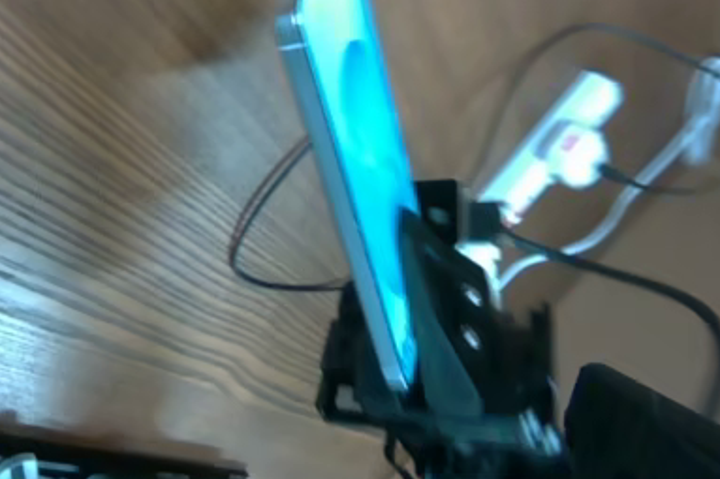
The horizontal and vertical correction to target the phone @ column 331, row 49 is 17 mm right and 30 mm up.
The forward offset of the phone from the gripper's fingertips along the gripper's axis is 102 mm.
